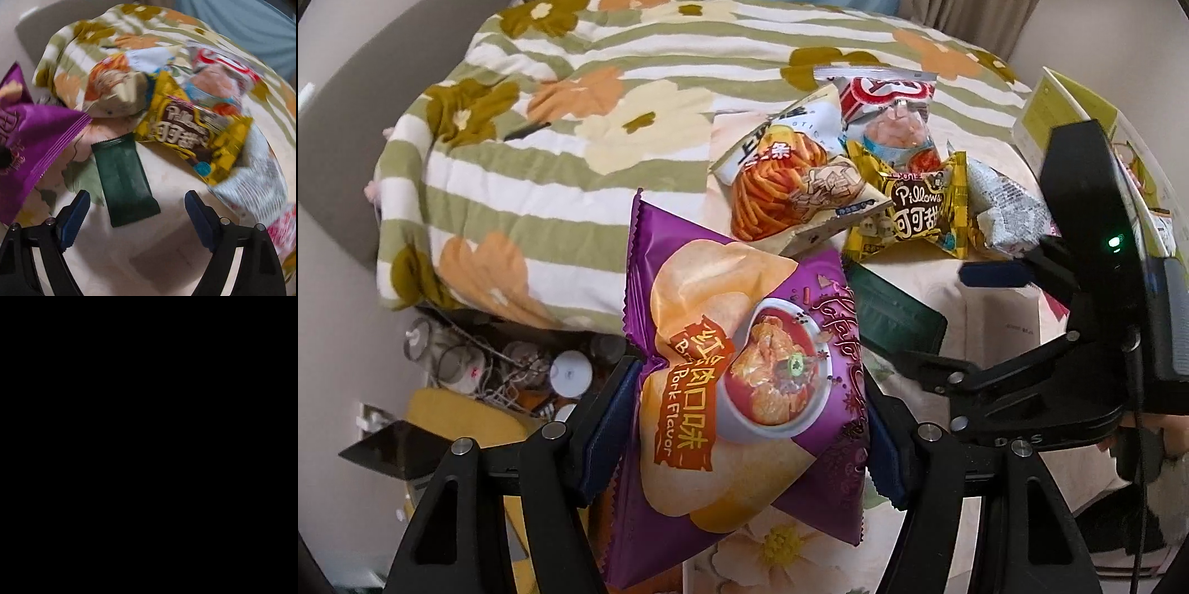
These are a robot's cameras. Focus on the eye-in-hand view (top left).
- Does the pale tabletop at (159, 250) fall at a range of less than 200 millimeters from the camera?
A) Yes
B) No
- A
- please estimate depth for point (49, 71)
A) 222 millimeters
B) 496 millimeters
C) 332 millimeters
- B
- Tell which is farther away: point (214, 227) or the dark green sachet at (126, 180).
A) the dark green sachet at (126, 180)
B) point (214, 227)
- A
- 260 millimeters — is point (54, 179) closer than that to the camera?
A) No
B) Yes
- B
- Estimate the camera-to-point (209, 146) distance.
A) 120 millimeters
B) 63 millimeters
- A
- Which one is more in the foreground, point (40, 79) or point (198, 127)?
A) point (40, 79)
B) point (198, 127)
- B
